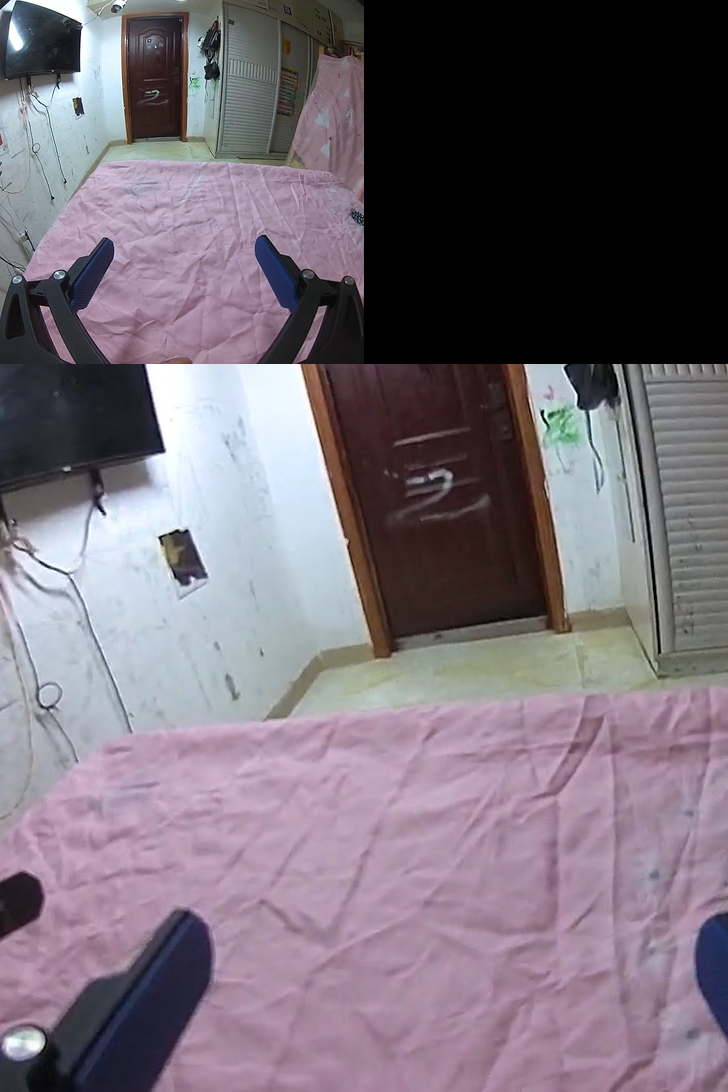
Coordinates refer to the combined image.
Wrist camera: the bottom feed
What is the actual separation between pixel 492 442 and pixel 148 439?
146.1cm

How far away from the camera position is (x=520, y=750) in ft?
0.95

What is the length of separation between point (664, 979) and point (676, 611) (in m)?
1.94

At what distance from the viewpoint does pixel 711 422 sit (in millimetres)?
1443

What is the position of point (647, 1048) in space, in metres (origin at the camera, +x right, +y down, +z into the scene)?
(0.078, 0.091, 0.136)

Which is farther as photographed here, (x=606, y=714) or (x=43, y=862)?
(x=43, y=862)

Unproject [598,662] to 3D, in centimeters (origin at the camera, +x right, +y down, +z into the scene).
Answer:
(88.7, -25.9, 213.8)

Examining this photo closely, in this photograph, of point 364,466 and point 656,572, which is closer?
point 656,572

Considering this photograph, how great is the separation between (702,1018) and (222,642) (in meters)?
2.07

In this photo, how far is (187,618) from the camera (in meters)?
1.88

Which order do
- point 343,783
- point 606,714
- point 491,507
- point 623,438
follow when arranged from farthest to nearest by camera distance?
point 491,507
point 623,438
point 343,783
point 606,714

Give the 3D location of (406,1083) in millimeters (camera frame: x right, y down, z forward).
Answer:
(9, 105, 153)

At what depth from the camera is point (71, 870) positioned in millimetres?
320

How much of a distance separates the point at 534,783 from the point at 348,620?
101.00 inches

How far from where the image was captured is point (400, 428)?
2.37 m

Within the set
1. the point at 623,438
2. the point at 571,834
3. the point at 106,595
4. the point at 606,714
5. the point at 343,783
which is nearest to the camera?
the point at 571,834

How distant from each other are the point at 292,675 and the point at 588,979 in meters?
2.47

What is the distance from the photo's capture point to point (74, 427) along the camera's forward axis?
1.28 meters

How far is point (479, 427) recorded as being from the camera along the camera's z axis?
7.550ft

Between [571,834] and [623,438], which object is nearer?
[571,834]

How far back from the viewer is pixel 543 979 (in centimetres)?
17.3

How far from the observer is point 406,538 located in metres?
2.57

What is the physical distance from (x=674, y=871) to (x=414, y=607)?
2588 millimetres
